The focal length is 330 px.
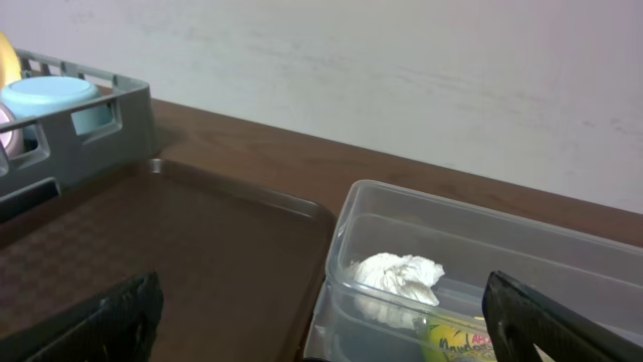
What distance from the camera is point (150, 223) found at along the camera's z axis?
14.01 inches

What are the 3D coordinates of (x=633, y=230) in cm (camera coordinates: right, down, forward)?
(47.8, 7.8, 49.0)

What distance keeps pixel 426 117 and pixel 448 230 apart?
1.042 ft

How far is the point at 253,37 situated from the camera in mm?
579

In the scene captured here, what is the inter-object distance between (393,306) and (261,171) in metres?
0.341

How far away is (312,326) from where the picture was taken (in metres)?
0.263

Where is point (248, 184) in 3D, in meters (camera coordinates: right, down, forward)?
(-0.092, 0.007, 0.431)

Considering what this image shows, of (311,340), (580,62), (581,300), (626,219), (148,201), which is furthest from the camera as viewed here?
(626,219)

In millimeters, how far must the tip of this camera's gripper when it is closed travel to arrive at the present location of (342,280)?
99

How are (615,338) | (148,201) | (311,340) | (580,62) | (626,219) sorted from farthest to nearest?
(626,219)
(580,62)
(148,201)
(311,340)
(615,338)

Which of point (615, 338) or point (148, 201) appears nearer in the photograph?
point (615, 338)

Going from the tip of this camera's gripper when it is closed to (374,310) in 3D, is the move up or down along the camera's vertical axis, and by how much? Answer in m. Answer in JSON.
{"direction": "down", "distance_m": 0.042}

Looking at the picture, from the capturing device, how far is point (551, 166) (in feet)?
1.817

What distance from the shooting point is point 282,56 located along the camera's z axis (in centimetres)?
58.1

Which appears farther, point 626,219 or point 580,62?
point 626,219

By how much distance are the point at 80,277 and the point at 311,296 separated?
0.205m

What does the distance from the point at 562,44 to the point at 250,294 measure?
1.791 feet

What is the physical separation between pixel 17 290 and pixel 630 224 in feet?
2.530

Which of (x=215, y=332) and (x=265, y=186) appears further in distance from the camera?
(x=265, y=186)

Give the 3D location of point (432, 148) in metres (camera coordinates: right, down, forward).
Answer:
(0.207, -0.056, 0.590)

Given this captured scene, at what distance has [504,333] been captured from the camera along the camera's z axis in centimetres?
8.5

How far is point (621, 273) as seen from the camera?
26.7 centimetres

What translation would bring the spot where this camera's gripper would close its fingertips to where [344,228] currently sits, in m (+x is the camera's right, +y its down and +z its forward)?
(0.018, 0.000, 0.135)

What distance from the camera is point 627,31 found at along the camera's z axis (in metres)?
0.449

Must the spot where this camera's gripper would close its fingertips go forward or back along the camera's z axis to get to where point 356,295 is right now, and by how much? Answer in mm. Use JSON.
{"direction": "forward", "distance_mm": 93}

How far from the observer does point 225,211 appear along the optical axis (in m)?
0.393

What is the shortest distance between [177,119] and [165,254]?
1.187 ft
